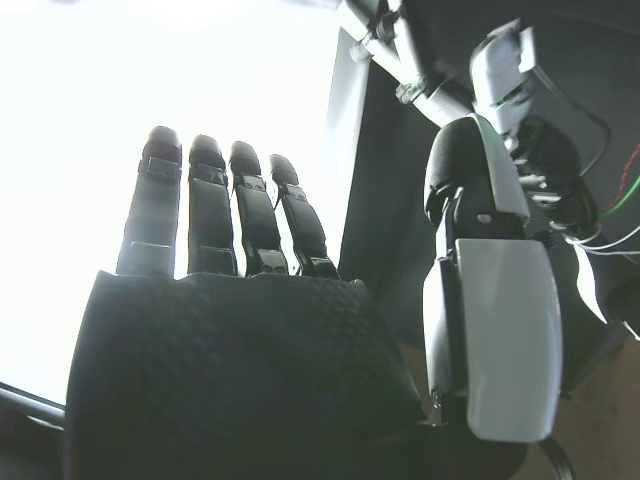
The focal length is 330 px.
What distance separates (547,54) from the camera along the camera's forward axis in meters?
0.706

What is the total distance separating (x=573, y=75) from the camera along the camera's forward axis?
0.725 m

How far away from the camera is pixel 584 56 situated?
711 mm

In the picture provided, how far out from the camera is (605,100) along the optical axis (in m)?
0.739

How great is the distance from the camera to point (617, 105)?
74.3cm
